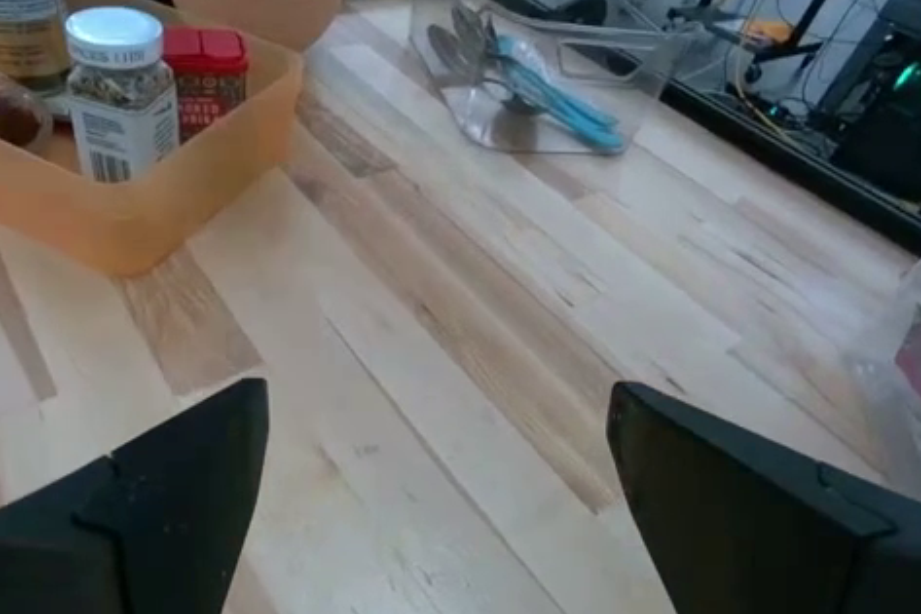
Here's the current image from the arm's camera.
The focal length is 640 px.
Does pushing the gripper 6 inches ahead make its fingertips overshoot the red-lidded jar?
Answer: No.
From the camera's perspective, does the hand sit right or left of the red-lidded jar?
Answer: Right.
